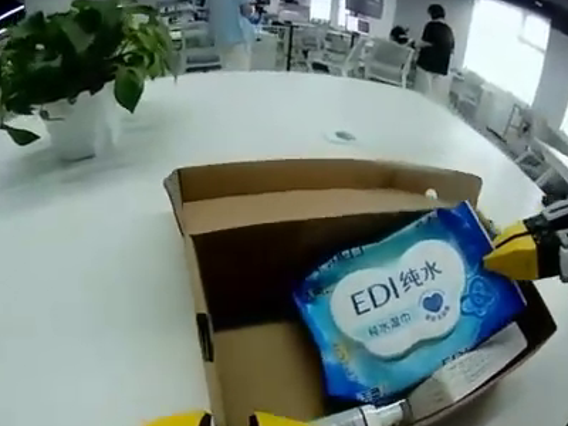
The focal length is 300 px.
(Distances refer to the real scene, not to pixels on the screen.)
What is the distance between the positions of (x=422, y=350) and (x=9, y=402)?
0.347 metres

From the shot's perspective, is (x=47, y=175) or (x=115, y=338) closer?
(x=115, y=338)

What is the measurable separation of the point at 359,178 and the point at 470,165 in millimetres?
424

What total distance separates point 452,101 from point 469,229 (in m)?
4.651

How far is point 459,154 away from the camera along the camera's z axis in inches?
25.94

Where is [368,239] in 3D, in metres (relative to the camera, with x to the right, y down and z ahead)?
(0.072, 0.020, 0.246)

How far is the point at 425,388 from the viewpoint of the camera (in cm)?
16.6

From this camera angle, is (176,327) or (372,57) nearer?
(176,327)

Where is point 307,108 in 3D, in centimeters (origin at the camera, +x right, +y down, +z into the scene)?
(6.2, -25.1, 68.9)

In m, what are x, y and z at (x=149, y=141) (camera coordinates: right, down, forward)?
(-0.236, -0.140, 0.498)

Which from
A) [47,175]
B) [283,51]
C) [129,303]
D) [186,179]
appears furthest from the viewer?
[283,51]

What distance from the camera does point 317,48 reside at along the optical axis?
4318 mm

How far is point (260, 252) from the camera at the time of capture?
217mm

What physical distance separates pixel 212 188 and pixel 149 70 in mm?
311

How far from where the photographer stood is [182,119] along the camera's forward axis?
58.2cm

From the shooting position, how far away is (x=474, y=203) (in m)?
0.283

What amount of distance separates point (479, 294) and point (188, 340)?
0.240 meters

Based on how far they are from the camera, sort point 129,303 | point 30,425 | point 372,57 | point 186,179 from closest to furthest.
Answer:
point 30,425, point 129,303, point 186,179, point 372,57

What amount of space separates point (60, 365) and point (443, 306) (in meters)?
0.319

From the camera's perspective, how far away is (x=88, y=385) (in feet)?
0.564

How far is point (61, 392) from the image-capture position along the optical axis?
0.160 metres

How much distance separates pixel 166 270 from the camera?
0.276 m
